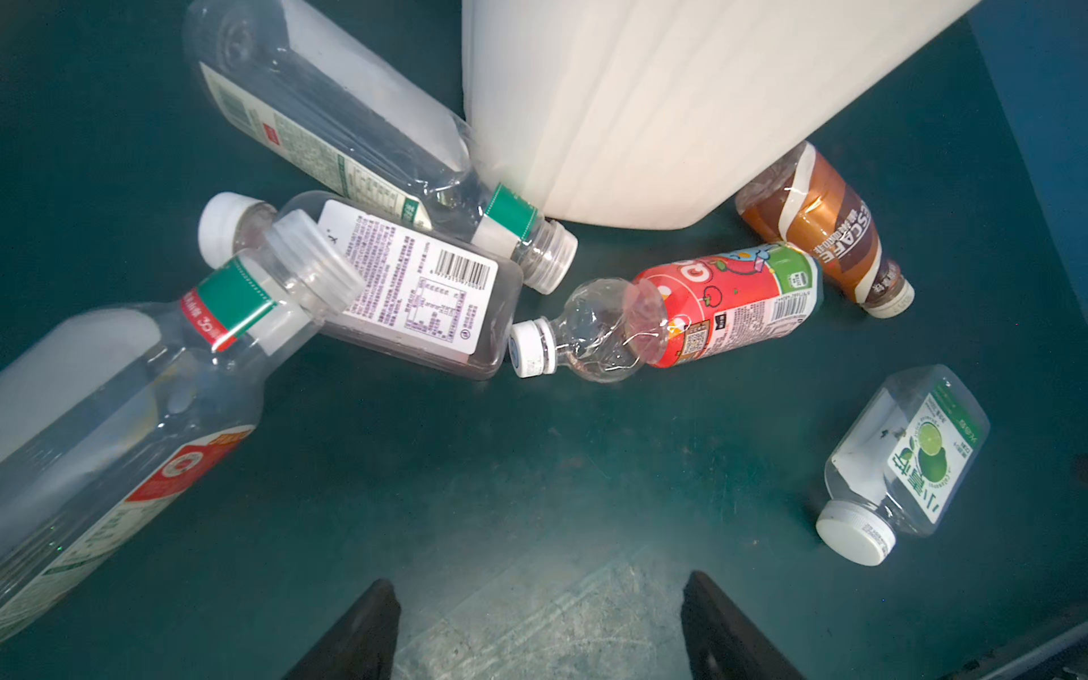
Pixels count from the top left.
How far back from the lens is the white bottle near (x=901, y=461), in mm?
265
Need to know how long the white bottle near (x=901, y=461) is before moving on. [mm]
160
